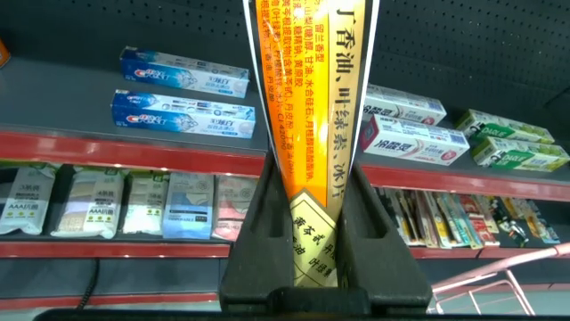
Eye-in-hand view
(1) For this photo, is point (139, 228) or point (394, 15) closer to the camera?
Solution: Point (394, 15).
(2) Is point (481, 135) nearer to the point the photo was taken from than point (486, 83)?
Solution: Yep.
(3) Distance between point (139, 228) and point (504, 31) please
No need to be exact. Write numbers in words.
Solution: Nine hundred ninety-five millimetres.
